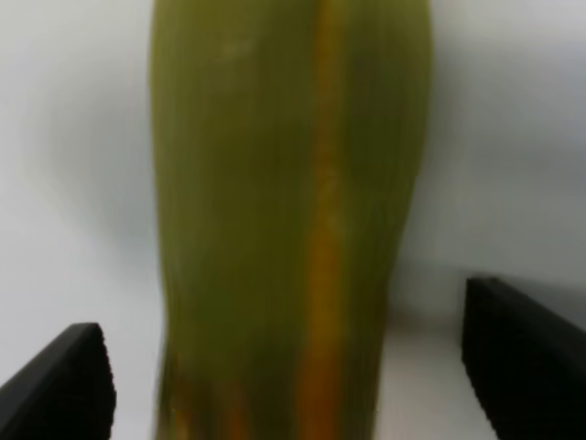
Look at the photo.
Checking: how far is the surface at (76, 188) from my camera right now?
0.147 meters
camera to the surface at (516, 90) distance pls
0.103 meters
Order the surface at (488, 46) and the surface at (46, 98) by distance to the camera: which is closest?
the surface at (488, 46)
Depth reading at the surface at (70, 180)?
0.147 meters
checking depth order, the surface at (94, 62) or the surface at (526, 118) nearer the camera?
the surface at (526, 118)
